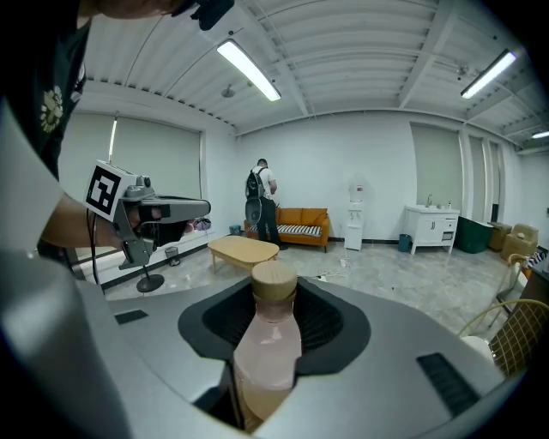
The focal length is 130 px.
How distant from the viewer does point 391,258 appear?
63.60 inches

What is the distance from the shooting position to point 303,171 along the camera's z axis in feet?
8.79

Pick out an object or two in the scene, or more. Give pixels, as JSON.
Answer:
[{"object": "round wooden cap", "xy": [273, 279]}, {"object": "pale pink bottle", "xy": [266, 348]}]

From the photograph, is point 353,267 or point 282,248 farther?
point 282,248

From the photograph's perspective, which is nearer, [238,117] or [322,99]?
[322,99]

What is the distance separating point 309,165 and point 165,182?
2.87 metres

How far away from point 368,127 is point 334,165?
1.09 metres

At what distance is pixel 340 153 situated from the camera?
7.518 feet

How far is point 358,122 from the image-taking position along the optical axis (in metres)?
2.01

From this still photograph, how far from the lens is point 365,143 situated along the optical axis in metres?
2.04

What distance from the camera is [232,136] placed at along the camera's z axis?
3.05m

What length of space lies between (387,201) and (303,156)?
6.337 feet

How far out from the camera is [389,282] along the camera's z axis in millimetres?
1144

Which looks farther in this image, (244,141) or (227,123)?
(244,141)

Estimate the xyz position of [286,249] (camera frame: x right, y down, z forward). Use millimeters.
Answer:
(209, 654, 2394)

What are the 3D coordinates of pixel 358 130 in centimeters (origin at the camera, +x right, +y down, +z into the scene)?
(166.1, -165.8, 204.2)

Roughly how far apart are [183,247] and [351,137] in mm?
3891

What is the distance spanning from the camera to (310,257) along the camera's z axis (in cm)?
202.1
